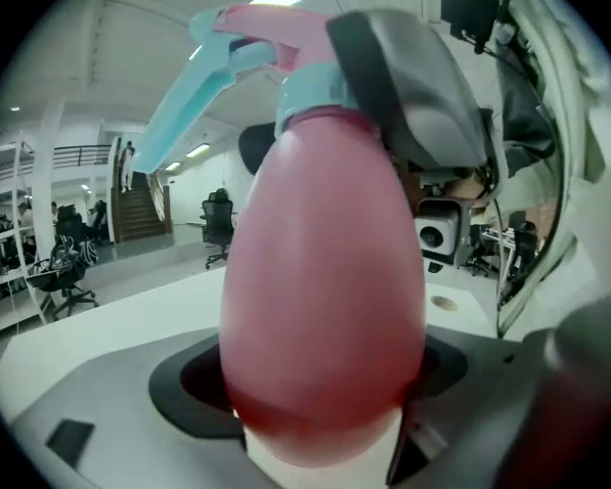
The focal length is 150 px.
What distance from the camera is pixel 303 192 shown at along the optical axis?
0.049 m

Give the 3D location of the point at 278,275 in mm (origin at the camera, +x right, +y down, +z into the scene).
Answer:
(-8, 9, 44)

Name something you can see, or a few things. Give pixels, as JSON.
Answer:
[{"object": "teal trigger", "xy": [182, 99]}]

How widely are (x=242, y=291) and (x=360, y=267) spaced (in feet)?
0.126

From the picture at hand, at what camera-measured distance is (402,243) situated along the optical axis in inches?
1.80

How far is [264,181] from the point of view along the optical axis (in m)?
0.056

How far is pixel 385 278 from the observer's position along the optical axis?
42 millimetres

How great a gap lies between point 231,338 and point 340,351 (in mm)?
38

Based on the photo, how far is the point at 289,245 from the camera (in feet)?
0.149

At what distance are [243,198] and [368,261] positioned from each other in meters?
3.625

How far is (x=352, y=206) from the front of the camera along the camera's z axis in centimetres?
4.6

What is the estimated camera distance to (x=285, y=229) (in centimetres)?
4.7

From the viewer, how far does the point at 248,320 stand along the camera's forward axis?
0.045m

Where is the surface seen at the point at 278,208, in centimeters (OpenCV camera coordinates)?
(-0.9, -1.2, 5.0)

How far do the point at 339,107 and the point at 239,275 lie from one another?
0.081 meters
